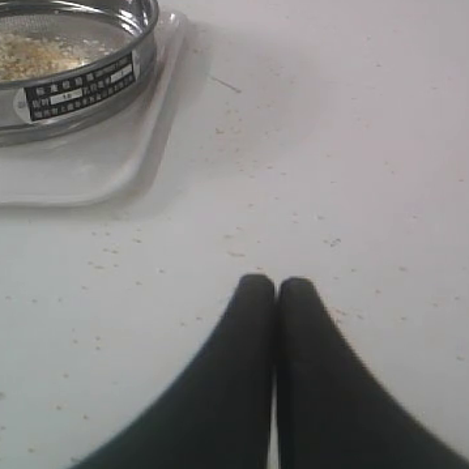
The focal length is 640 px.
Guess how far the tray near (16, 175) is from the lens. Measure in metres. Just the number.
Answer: 0.405
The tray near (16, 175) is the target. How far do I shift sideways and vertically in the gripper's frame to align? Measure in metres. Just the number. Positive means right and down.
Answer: -0.159, 0.083
